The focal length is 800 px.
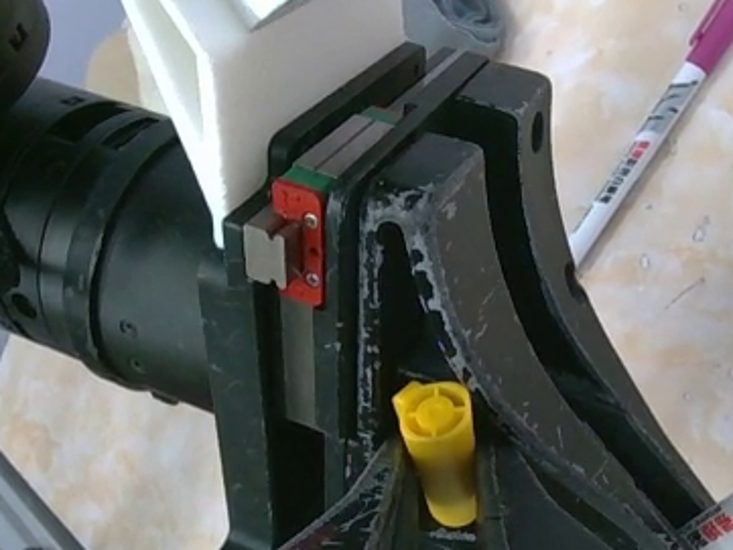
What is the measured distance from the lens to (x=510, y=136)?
13.5 centimetres

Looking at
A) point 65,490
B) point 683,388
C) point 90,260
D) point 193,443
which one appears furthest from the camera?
point 65,490

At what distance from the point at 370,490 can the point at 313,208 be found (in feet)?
0.13

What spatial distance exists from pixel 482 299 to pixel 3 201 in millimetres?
96

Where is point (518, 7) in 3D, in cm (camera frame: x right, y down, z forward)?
(7.4, -12.8, 38.7)

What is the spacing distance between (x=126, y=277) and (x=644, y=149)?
22.8 cm

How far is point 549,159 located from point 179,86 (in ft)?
0.24

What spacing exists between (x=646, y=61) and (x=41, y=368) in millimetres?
487

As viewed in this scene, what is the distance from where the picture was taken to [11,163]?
0.539ft

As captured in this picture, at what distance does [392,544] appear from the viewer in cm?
9.6

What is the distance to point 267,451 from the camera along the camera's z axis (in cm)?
14.1

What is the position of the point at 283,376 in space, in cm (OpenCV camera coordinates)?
(-1.4, 1.7, 13.5)

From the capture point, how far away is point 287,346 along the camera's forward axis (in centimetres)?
13.1

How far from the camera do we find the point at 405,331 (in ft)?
0.43

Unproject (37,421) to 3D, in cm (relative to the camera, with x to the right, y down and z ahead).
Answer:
(-23.8, 10.8, 60.6)

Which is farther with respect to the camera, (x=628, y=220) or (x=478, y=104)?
(x=628, y=220)

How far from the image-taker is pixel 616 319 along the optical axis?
313 mm

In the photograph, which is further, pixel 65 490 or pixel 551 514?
pixel 65 490

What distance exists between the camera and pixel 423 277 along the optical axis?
0.12 metres

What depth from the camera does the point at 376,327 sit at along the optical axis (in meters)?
0.12

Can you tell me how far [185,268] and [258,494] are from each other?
0.04m

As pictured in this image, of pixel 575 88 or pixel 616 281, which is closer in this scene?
pixel 616 281

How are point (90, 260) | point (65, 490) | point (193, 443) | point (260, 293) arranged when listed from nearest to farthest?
point (260, 293)
point (90, 260)
point (193, 443)
point (65, 490)
